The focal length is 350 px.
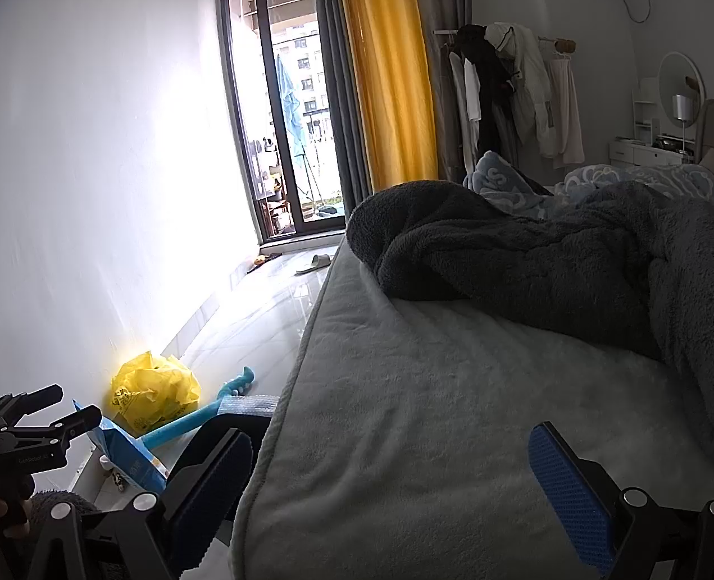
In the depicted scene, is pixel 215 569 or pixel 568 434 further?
pixel 215 569

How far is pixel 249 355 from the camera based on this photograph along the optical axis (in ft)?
4.38

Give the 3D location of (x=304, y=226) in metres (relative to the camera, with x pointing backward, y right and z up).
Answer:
(-2.619, -0.405, 0.492)

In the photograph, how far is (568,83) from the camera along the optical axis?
5.070ft

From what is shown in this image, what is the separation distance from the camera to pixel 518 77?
5.255ft

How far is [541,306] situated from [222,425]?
0.59 meters

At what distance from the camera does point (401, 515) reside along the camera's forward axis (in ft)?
0.72

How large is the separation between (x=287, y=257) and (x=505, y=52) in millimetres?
1981

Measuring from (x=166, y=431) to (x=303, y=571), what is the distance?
0.93m

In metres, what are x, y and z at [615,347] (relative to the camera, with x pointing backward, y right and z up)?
(-0.353, 0.336, -0.066)

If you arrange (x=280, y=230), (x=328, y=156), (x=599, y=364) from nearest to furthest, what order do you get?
(x=599, y=364) < (x=328, y=156) < (x=280, y=230)

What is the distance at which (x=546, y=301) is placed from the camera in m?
0.41

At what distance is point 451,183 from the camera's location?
595mm

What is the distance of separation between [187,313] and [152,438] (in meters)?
0.79

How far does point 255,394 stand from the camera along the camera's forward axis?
3.616 ft

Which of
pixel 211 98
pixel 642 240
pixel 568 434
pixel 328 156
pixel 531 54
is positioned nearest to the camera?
pixel 568 434

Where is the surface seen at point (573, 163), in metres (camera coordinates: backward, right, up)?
(-1.781, 1.341, 0.856)

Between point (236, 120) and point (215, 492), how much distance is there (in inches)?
104.18

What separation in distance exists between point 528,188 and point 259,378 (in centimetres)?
106.4

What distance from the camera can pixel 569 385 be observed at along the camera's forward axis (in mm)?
309

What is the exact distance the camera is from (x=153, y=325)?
1.29 m

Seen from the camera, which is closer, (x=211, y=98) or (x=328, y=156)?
(x=211, y=98)

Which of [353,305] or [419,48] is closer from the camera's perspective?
[353,305]
